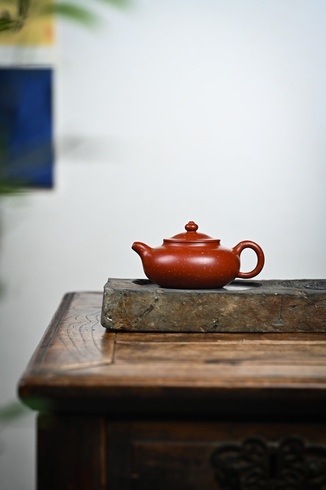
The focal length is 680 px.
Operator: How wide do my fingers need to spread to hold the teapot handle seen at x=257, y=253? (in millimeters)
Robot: 29 mm
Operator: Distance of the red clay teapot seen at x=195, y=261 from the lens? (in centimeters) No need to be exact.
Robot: 74 cm
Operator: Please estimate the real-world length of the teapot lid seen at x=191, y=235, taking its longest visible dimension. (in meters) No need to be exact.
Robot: 0.06 m
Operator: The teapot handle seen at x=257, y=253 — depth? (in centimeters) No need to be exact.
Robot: 79 cm
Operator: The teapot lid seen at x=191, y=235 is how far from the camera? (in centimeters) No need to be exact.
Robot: 78 cm
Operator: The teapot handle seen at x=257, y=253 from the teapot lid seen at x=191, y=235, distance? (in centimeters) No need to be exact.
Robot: 8 cm
